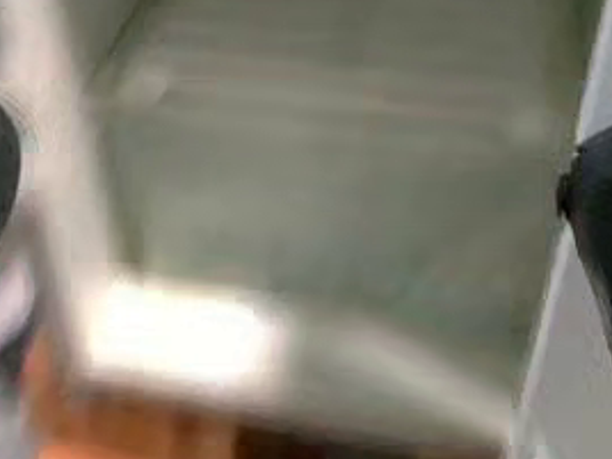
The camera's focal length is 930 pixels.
1. Work out how much farther pixel x=83, y=444 lies from the camera than pixel x=115, y=176 does. Measure in m. A rough figure will do.
around 0.16m
2. Work out how much farther pixel x=206, y=247 lies from the camera than pixel x=5, y=21 does. Measure in m. A rough figure will do.
around 0.25m
3. Could you estimate how far pixel x=170, y=7 is from the camera in m? A rough figure will do.
around 0.72m
4. Please tell me the depth of pixel x=145, y=10 as seen from the camera. Measure in m. A rough figure will do.
around 0.72m
5. Camera-to-pixel x=60, y=261 range in m? A rough figure will do.
around 0.71m
6. Say how far pixel x=60, y=261 is from pixel x=83, y=444. Measure in m. A rough figure will do.
around 0.26m
